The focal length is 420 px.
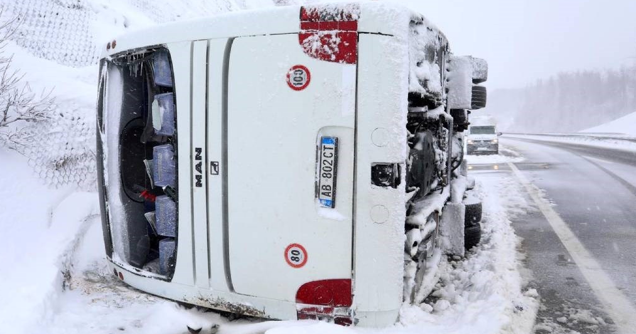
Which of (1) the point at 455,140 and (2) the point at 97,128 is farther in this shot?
(1) the point at 455,140

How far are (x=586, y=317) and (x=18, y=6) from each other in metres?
10.1

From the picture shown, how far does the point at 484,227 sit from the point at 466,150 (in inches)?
642

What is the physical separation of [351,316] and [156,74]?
2.28 meters

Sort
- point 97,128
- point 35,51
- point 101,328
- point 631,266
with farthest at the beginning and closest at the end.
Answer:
point 35,51
point 631,266
point 97,128
point 101,328

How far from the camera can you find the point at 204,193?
275 cm

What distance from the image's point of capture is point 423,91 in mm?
2753

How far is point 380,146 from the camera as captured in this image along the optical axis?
2368 millimetres

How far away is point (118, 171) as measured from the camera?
3434 mm

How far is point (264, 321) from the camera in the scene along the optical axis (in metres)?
2.73

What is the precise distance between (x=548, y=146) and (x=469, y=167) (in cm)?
1538

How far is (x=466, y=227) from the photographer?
464cm

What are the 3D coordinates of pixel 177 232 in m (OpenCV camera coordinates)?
(-0.98, 0.46, 2.93)

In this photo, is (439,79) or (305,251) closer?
(305,251)

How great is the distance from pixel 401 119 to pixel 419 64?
625mm

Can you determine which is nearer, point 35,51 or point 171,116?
point 171,116

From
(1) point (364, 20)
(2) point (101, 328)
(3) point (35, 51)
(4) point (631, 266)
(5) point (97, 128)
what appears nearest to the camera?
(1) point (364, 20)

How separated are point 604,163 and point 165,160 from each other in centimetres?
1497

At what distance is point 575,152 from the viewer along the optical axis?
1994 cm

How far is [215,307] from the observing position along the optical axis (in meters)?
2.84

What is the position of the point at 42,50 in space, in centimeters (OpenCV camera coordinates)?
(-504, -213, 754)

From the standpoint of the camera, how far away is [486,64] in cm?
513

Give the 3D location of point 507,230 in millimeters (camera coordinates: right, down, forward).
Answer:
(2405, 803, 5498)
